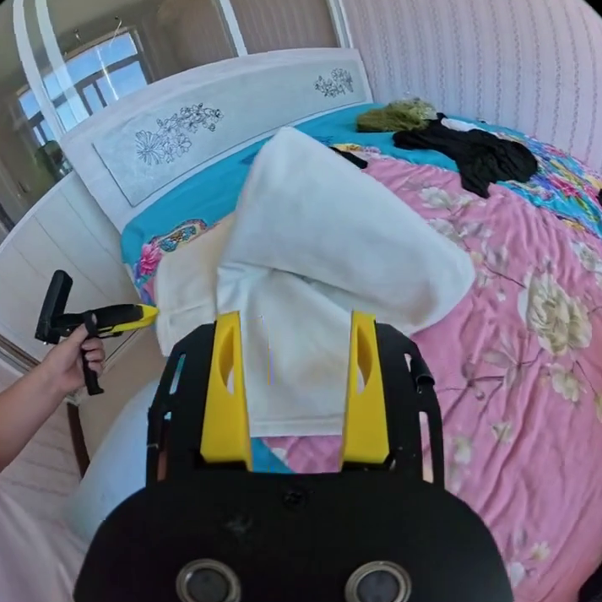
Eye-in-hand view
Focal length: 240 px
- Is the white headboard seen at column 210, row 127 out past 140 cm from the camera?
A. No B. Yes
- A
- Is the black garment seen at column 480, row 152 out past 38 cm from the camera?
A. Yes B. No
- A
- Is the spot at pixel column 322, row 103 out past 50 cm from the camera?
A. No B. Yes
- B
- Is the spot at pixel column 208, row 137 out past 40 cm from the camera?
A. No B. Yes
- B
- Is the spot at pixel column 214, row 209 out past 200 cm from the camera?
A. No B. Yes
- A
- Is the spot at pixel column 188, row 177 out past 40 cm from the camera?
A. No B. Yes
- B
